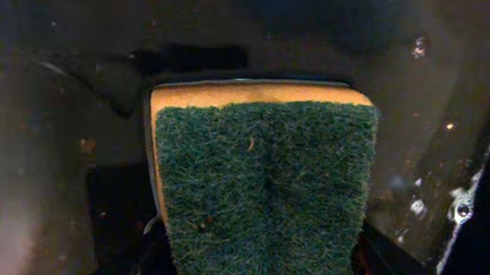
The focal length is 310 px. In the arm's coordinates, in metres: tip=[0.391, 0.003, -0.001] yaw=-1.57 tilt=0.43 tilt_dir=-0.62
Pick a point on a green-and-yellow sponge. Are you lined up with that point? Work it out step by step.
Green-and-yellow sponge: at (267, 184)
Where the gripper would land: (261, 235)
Offset right in the image ~ -0.004 m
Offset up in the image ~ 0.022 m
Image right, in the arm's axes = (cos(yaw), sin(yaw)) = (cos(-1.57), sin(-1.57)) = (0.001, -1.000)
Image up, in the arm's axes = (-sin(yaw), cos(yaw)) = (1.000, 0.001)
Move = offset right * image right + offset up * image up = -0.004 * (0.001, -1.000) + 0.022 * (1.000, 0.001) = (0.022, 0.004) m
New position = tip + move = (0.391, 0.003) + (0.022, 0.004) = (0.413, 0.007) m
Length of the move = sqrt(0.022**2 + 0.004**2) = 0.022 m
Lined up (within 0.02 m)? 0.022 >= 0.02, so no
